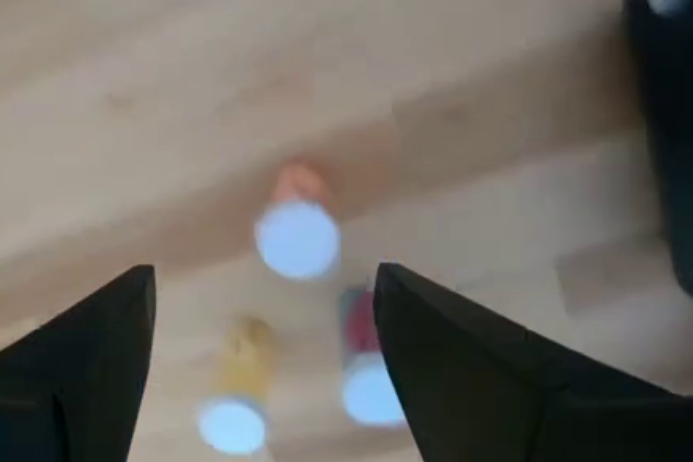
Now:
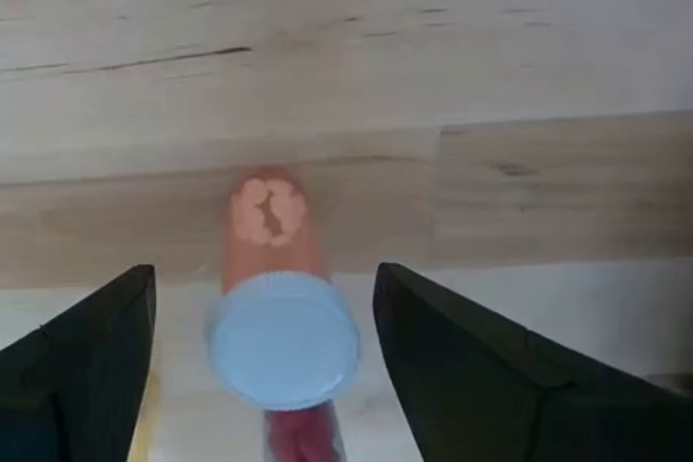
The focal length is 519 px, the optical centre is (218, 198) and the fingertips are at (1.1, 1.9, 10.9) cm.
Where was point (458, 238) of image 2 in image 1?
[434, 169]
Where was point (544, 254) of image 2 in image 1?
[501, 162]
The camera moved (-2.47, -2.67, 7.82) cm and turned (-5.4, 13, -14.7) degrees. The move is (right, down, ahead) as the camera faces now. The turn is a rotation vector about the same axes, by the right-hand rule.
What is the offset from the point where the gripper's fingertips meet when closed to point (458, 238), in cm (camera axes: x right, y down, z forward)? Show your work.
Match in image 1: (434, 169)
Lens distortion: small
Corrected for the turn = (434, 169) rotated by (5.4, -13, 14.7) degrees = (314, 162)
Disparity in x = 314 - 458 = -144 px
Pixels from centre = 314 - 218 = 96 px
Depth = (focal length * move right - pixels from centre * move ahead) / disparity = (519 * (-2.47) - 96 * 7.82) / (-144) = (-1281.93 - 750.72) / (-144) = -2032.65 / (-144) = 14.1 cm
Right of the camera = (x - centre x) * depth / focal length = (458 - 218) * 14.1 / 519 = 6.5 cm
Down from the camera = (y - centre y) * depth / focal length = (238 - 198) * 14.1 / 519 = 1.1 cm
From the fingertips = (right, down, depth) - fingertips = (6.5, 1.1, 14.1) - (1.1, 1.9, 10.9) = (5.4, -0.8, 3.2) cm
Between the fingers? no
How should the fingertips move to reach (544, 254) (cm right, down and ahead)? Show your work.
Match in image 1: (501, 162)
Lens distortion: small
Corrected for the turn = (501, 162) rotated by (5.4, -13, 14.7) degrees = (371, 171)
Disparity in x = 371 - 544 = -173 px
Pixels from centre = 371 - 218 = 153 px
Depth = (focal length * move right - pixels from centre * move ahead) / disparity = (519 * (-2.47) - 153 * 7.82) / (-173) = (-1281.93 - 1196.46) / (-173) = -2478.39 / (-173) = 14.3 cm
Right of the camera = (x - centre x) * depth / focal length = (544 - 218) * 14.3 / 519 = 9.0 cm
Down from the camera = (y - centre y) * depth / focal length = (254 - 198) * 14.3 / 519 = 1.5 cm
From the fingertips = (right, down, depth) - fingertips = (9.0, 1.5, 14.3) - (1.1, 1.9, 10.9) = (7.9, -0.4, 3.4) cm
Between the fingers? no
